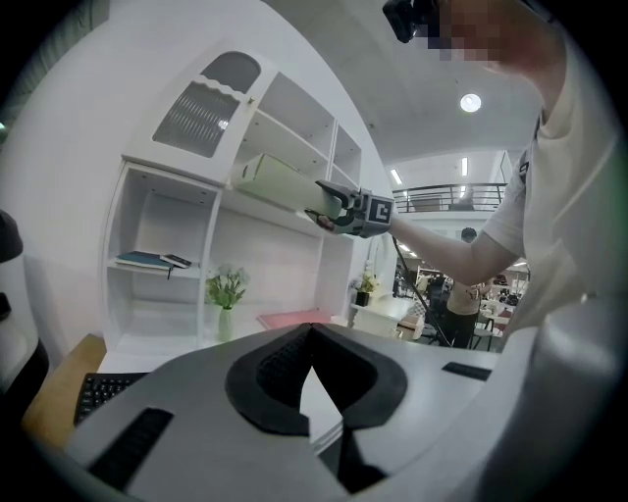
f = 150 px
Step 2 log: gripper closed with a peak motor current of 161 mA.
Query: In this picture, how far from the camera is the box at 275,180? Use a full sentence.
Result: Seen from the camera, the box at 275,180 lies at a depth of 0.258 metres.
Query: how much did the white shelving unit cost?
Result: Can't tell from a photo.
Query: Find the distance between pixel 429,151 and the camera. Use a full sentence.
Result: The distance between the lens and pixel 429,151 is 3.201 metres.
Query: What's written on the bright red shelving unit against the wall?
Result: The shelving unit is white, not red.
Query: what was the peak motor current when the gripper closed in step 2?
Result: 161 mA
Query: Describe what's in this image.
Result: A fisheye wrist view past black gripper jaws shows a person wearing a hand-mounted device holding a pale green box-like object at a white shelving unit, with flowers in a vase below and other people in the background.
